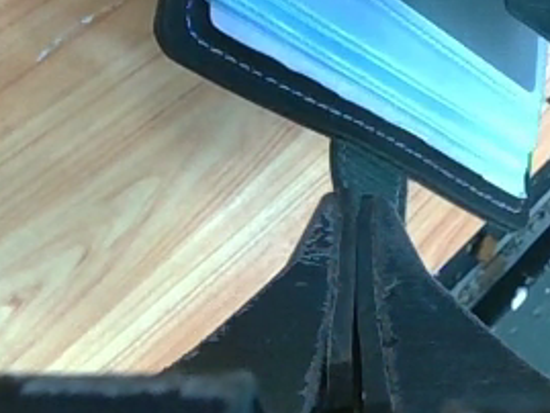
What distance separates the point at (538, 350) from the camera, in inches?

11.4 in.

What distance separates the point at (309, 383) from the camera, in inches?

3.0 in.

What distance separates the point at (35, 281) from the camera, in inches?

7.0 in.

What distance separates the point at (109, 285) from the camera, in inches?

7.4 in.

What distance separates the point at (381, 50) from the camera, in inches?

6.2 in.

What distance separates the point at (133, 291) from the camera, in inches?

7.5 in.

